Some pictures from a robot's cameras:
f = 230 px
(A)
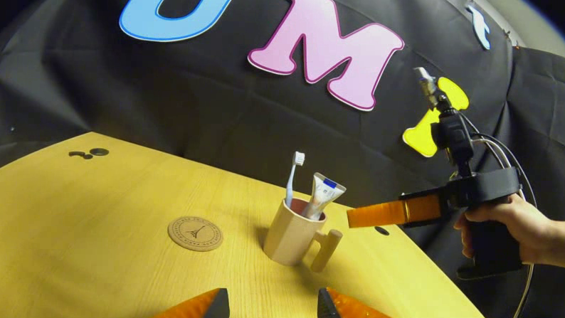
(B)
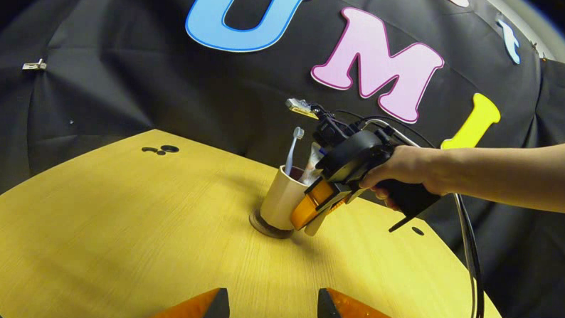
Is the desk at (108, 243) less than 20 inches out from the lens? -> Yes.
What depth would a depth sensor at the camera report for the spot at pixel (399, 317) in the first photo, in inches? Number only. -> 10
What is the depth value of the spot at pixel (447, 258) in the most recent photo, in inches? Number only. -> 21
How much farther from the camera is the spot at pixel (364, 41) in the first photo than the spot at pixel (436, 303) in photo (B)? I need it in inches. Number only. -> 8
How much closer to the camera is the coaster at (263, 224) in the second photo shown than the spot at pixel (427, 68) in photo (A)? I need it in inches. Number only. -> 7
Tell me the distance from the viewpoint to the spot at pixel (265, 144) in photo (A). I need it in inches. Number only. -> 23
